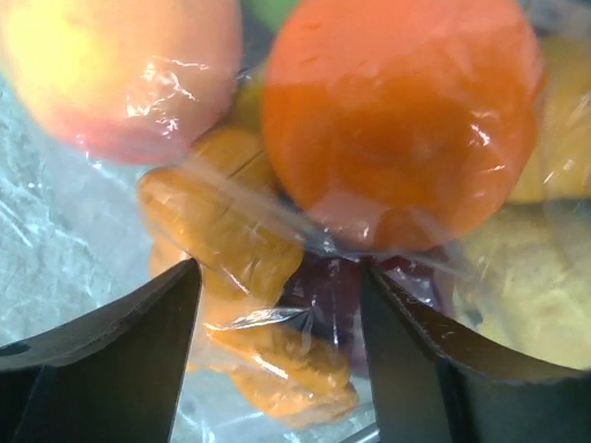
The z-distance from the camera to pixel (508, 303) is 19.5 cm.
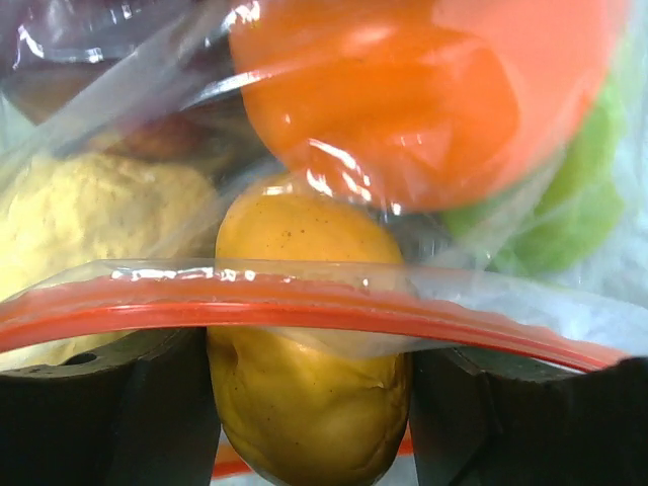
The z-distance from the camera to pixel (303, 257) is 9.9 cm.
